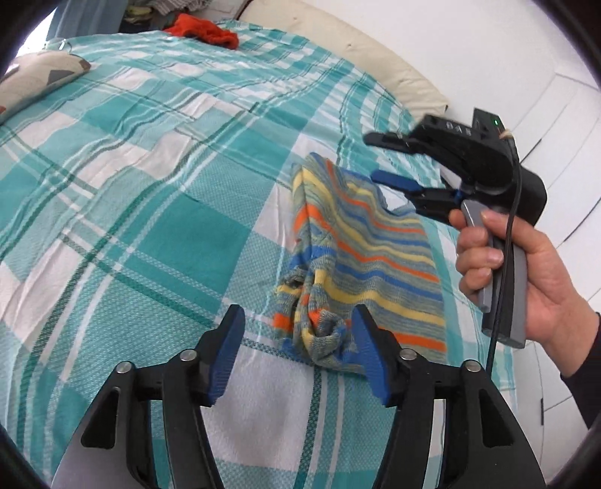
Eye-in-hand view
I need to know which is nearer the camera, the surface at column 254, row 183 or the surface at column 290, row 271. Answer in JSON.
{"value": "surface at column 290, row 271"}
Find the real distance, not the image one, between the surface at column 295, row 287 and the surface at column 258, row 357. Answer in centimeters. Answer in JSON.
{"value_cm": 6.1}
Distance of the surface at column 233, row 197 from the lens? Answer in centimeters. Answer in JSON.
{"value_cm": 20.6}
